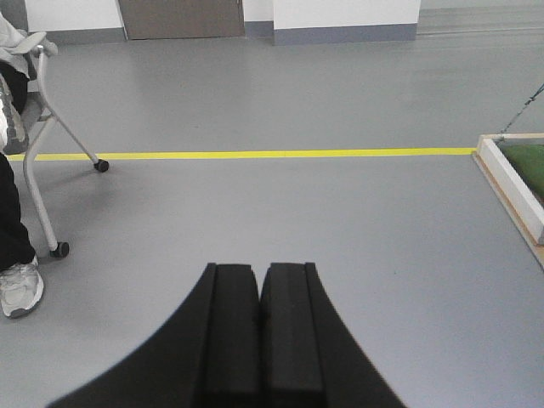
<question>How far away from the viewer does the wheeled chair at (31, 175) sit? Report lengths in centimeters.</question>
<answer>129.2 centimeters</answer>
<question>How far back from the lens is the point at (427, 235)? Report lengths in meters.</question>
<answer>1.371 meters</answer>
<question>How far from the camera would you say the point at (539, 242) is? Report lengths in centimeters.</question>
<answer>128.4 centimeters</answer>
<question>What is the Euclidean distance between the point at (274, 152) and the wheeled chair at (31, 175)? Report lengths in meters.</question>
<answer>0.945 meters</answer>
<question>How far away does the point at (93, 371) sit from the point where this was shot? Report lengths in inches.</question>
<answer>41.7 inches</answer>
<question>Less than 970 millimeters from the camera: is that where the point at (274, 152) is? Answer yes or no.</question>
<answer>no</answer>
